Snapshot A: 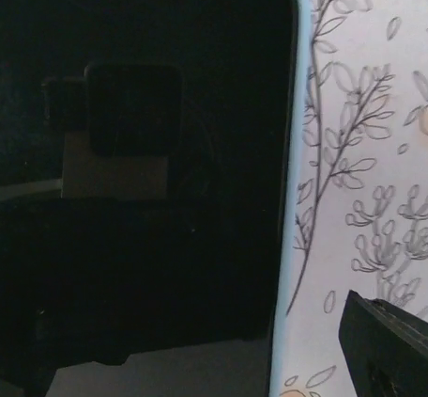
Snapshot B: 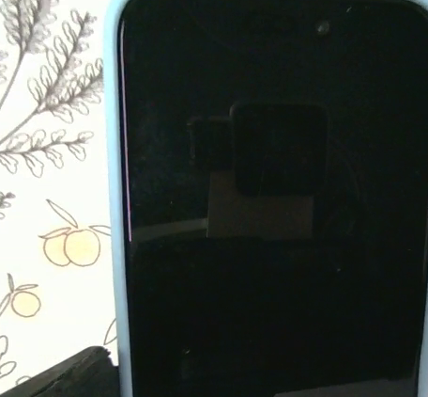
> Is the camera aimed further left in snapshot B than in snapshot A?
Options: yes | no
yes
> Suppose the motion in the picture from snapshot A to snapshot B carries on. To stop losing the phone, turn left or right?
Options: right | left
right
